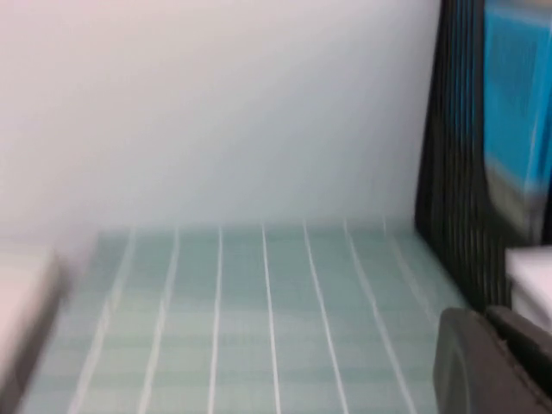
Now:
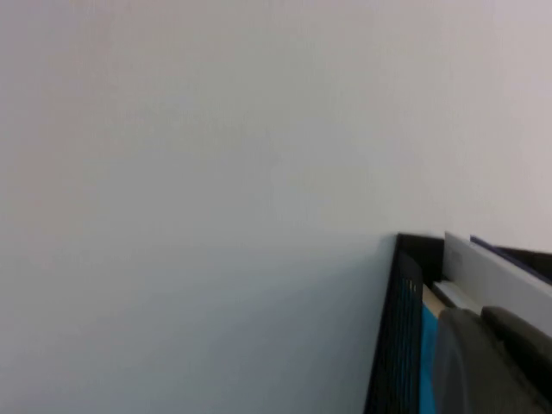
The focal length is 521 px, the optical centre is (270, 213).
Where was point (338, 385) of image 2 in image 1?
[410, 166]
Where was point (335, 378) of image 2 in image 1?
[407, 157]
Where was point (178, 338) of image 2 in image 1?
[236, 130]
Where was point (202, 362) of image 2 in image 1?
[264, 154]
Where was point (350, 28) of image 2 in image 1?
out of view
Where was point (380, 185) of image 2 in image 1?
out of view
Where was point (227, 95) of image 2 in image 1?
out of view
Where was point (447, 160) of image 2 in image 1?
out of view
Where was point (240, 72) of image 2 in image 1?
out of view
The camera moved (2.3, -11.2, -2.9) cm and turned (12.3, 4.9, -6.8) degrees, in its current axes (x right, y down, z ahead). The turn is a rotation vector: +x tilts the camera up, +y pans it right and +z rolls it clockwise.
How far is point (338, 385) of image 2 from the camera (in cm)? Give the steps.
Same point in image 1: (410, 166)
Lens distortion: small
Corrected for the turn = (410, 166) rotated by (-12.3, -4.9, 6.8) degrees = (362, 292)
Shift in y = 292 − 385 = -93 px
Pixels from centre = 292 − 213 = 79 px
Depth = (focal length × move down − pixels from centre × move ahead) ÷ shift = (521 × (-11.2) − 79 × (-2.9)) ÷ (-93) = (-5835.2 − (-229.1)) ÷ (-93) = -5606.1 ÷ (-93) = 60.3 cm
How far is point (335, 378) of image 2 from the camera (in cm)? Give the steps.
Same point in image 1: (407, 157)
Lens distortion: small
Corrected for the turn = (407, 157) rotated by (-12.3, -4.9, 6.8) degrees = (360, 283)
Shift in y = 283 − 378 = -95 px
Pixels from centre = 283 − 213 = 70 px
Depth = (focal length × move down − pixels from centre × move ahead) ÷ shift = (521 × (-11.2) − 70 × (-2.9)) ÷ (-95) = (-5835.2 − (-203)) ÷ (-95) = -5632.2 ÷ (-95) = 59.3 cm
